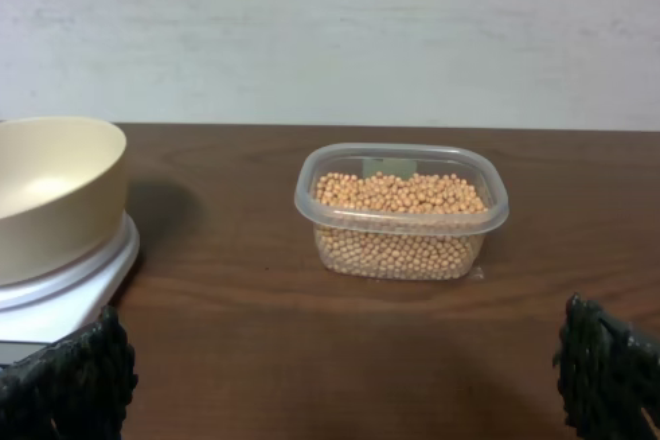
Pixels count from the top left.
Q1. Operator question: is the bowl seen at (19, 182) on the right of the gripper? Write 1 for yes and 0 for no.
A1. 0

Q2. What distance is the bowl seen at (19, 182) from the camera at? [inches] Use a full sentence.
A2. The camera is separated from the bowl seen at (19, 182) by 14.7 inches.

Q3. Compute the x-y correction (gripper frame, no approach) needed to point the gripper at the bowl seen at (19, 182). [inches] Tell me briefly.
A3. Go 10.8 inches left and 2.9 inches down.

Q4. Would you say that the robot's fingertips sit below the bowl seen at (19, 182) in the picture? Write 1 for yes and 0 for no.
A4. 1.

